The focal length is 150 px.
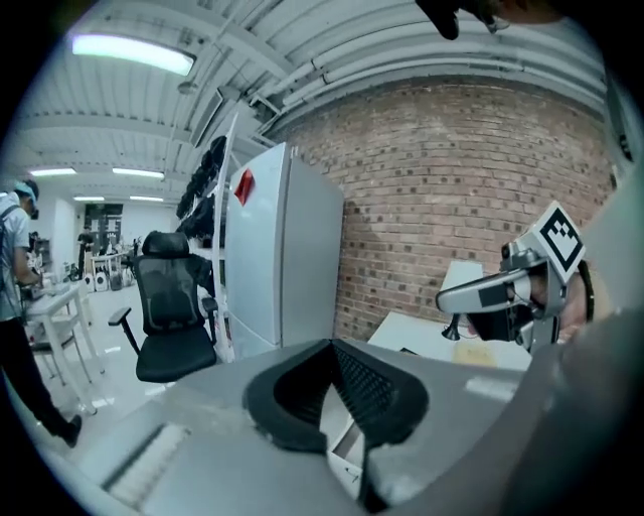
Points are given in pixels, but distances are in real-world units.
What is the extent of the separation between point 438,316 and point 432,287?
180mm

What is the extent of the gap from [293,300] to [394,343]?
50.1 centimetres

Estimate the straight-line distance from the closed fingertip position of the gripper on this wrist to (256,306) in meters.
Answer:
0.654

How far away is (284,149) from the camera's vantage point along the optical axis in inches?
20.24

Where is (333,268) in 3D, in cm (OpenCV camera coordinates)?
(4.9, 5.2, 96.2)

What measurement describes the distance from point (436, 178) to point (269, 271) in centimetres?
100.8

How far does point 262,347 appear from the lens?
25.66 inches

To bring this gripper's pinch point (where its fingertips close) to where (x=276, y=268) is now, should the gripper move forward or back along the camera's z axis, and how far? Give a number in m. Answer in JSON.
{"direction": "forward", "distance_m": 0.472}

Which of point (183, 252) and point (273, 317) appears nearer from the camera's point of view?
point (273, 317)

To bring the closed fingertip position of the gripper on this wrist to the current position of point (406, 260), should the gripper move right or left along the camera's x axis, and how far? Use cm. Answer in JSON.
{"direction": "right", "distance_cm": 46.3}

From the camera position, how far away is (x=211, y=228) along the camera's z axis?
80.2cm

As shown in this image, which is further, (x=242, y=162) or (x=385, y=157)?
(x=242, y=162)

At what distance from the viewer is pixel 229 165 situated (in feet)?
2.947

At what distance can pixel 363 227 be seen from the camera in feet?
3.183

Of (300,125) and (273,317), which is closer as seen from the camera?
(273,317)

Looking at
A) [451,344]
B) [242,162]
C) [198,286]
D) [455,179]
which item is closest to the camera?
[451,344]

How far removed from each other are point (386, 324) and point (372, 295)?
23.0cm

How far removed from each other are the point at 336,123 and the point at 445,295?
149.1 cm

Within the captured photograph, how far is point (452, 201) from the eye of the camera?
0.667 meters

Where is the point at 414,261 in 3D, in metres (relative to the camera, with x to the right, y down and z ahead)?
(0.510, 0.006, 0.809)

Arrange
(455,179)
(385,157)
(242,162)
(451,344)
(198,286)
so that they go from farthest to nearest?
(242,162), (198,286), (385,157), (455,179), (451,344)

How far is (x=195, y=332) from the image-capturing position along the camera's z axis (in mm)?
841

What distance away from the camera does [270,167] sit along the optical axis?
560mm

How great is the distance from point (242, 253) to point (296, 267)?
294 millimetres

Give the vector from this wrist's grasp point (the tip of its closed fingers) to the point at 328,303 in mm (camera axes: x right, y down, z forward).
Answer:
(9, 230, 860)

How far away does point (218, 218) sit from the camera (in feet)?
2.616

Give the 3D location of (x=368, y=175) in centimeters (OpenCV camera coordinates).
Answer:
(28.7, -56.8, 92.4)
